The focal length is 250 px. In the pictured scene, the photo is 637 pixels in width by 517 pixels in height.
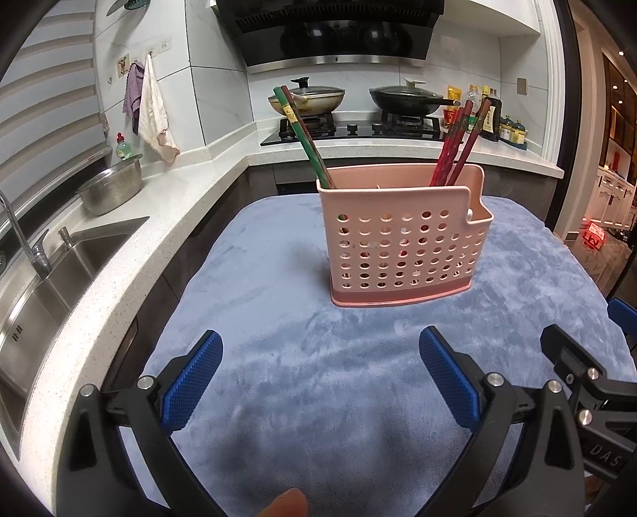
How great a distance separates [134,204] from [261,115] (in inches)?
35.24

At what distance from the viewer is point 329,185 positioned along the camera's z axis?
222mm

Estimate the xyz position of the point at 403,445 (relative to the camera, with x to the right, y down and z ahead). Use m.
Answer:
(0.069, 0.153, 0.148)

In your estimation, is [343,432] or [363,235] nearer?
[343,432]

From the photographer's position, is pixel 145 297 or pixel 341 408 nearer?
pixel 341 408

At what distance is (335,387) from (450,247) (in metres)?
0.179

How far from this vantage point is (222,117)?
798 mm

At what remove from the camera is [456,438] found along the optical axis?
0.142 meters

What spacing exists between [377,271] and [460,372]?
177 millimetres

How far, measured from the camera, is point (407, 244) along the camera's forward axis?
0.221 m

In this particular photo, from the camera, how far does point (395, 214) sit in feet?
0.659

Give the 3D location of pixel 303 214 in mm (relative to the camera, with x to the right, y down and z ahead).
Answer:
(-28, -85, 473)

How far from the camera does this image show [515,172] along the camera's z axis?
0.672 meters

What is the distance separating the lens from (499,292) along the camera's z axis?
25.2 cm

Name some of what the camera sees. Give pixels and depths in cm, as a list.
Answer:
- pink perforated holder [402,243]: 22.3 cm

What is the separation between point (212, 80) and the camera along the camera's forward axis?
67.4 centimetres

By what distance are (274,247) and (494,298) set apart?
1.091 feet
